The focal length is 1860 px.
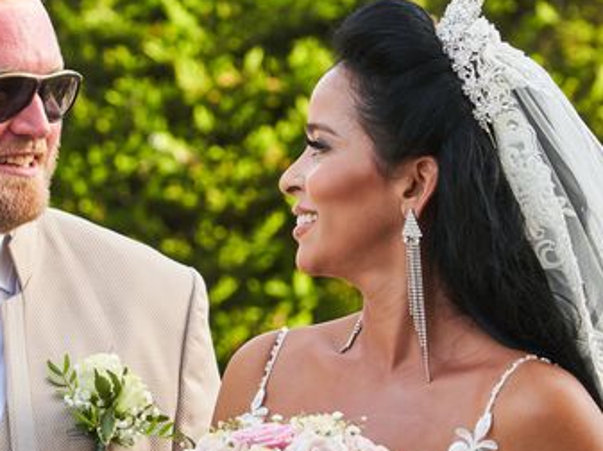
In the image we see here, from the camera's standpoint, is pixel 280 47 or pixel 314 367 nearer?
pixel 314 367

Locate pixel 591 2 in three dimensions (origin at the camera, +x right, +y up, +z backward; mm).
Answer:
(1373, 1055, -8895)

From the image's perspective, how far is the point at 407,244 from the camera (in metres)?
3.50

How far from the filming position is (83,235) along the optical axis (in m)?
3.94

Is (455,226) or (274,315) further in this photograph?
(274,315)

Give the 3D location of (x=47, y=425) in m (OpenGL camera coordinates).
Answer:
(-0.49, -0.39, -3.57)

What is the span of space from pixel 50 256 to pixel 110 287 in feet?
0.45

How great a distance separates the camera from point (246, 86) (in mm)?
8745

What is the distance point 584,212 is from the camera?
369 centimetres

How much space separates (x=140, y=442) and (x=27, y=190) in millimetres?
558

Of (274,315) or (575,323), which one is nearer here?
(575,323)

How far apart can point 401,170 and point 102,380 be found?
2.28 feet

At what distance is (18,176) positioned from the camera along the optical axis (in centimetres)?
362

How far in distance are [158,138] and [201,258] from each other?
2.06ft

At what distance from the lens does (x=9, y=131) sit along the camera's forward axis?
3621mm

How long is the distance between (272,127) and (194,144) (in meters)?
0.38

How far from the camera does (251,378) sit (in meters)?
3.65

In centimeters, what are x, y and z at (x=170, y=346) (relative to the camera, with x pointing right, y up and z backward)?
(-27, -25, -387)

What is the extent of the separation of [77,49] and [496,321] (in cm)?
540

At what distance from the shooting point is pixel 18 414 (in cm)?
354

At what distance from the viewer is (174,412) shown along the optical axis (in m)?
3.84
